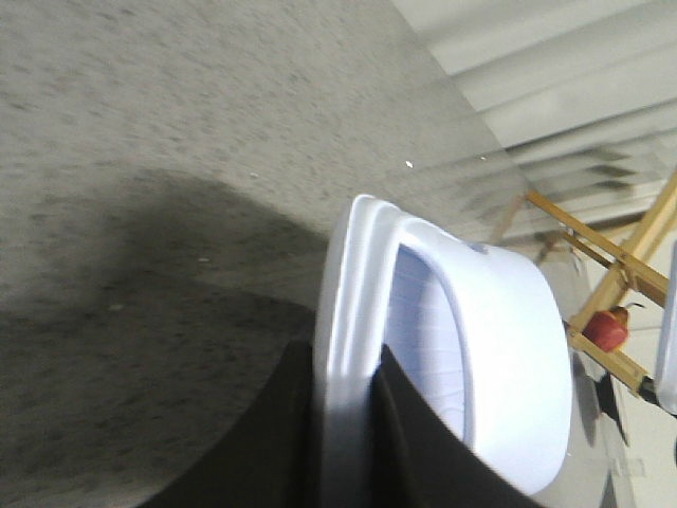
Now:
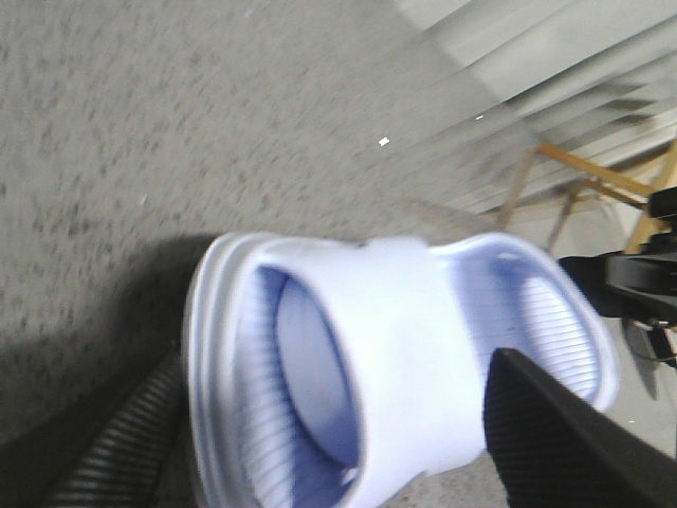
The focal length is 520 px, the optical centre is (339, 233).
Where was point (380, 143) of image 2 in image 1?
[406, 165]
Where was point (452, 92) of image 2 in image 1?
[464, 132]
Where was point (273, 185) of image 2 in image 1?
[331, 183]
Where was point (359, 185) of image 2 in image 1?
[386, 196]
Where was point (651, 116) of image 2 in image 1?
[630, 185]
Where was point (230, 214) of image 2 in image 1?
[303, 198]
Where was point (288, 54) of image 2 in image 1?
[351, 82]
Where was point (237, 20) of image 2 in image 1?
[322, 50]
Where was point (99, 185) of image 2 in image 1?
[234, 160]
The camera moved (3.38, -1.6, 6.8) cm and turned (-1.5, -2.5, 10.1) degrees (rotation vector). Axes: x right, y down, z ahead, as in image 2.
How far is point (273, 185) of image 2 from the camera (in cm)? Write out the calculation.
Match in image 1: (331, 183)
Lens distortion: small
Without the rotation = (331, 183) rotated by (1.5, 2.5, -10.1) degrees = (344, 169)
Parallax in x = 344 - 273 = 71 px
Pixels from centre = 344 - 339 = 5 px
Depth = (focal length * move right - pixels from centre * move ahead) / parallax = (520 * 3.38 - 5 * 6.8) / 71 = (1757.6 - 34) / 71 = 1723.6 / 71 = 24.3 cm
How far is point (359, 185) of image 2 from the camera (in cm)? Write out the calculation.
Match in image 1: (386, 196)
Lens distortion: small
Without the rotation = (386, 196) rotated by (1.5, 2.5, -10.1) degrees = (401, 172)
Parallax in x = 401 - 359 = 42 px
Pixels from centre = 401 - 339 = 62 px
Depth = (focal length * move right - pixels from centre * move ahead) / parallax = (520 * 3.38 - 62 * 6.8) / 42 = (1757.6 - 421.6) / 42 = 1336 / 42 = 31.8 cm
